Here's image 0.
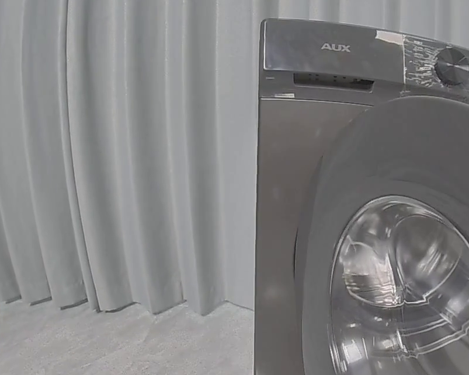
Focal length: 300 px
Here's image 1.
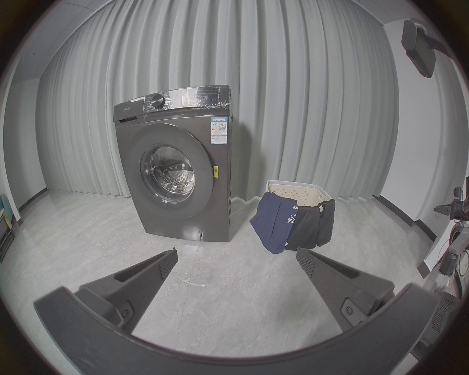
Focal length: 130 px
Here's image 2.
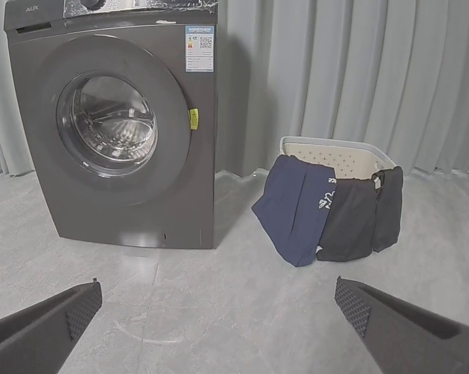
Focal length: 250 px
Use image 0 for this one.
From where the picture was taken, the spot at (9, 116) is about 1.03 metres away.
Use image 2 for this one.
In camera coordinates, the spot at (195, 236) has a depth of 0.82 metres.
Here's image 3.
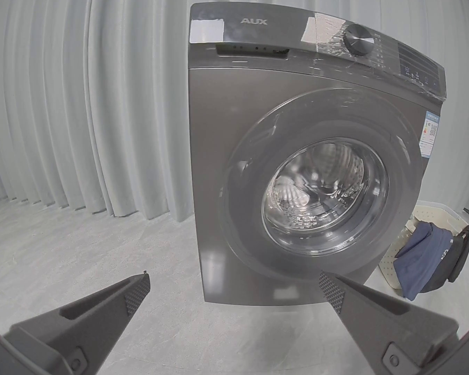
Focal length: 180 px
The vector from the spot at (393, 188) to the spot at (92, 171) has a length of 1.32 metres.
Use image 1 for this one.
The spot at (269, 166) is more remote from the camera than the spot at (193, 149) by 0.64 metres.
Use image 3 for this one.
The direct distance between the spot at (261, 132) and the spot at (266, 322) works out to 0.62 metres.
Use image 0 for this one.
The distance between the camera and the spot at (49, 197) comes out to 1.06 metres.
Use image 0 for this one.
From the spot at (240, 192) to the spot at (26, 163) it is 0.82 metres.
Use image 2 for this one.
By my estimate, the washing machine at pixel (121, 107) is 0.67 metres from the camera.
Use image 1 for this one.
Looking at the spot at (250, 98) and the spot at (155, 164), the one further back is the spot at (250, 98).
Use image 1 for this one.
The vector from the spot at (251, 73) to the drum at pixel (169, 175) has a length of 0.94 metres.
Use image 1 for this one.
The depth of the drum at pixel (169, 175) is 0.66 metres.
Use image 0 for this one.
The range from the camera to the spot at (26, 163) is 1.06 metres.
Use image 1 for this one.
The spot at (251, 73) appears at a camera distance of 0.76 metres.
